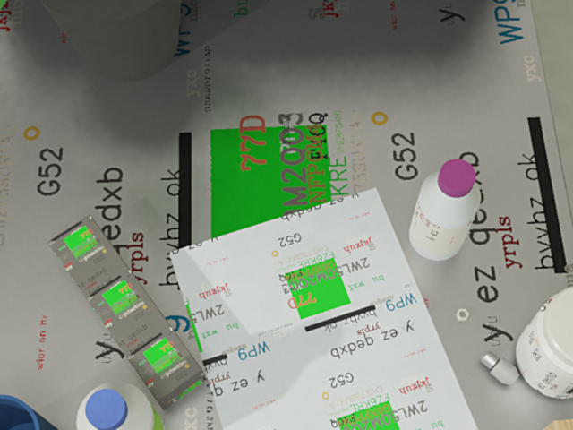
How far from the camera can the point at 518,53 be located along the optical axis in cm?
94.2

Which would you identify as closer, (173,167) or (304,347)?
(304,347)

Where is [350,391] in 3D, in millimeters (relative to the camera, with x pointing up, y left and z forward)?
(-157, -57, 797)

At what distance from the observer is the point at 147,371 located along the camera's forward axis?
2.524 feet

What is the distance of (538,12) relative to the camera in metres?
1.71

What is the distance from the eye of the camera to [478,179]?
88.2 cm

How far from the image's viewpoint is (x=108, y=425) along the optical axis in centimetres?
66.9

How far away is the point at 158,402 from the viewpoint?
79.1cm

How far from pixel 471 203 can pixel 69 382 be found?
38.8 cm

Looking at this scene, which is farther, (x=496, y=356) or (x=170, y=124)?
(x=170, y=124)

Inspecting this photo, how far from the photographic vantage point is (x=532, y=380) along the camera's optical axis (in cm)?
78.1

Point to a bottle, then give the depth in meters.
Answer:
(445, 210), 0.760 meters

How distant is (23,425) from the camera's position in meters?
0.78

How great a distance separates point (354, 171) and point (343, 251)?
86mm

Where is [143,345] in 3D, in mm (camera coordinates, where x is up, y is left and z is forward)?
(-113, 124, 779)

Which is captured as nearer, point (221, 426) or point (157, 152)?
point (221, 426)

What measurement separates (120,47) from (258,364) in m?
0.33

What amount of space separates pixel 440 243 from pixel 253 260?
17.6cm
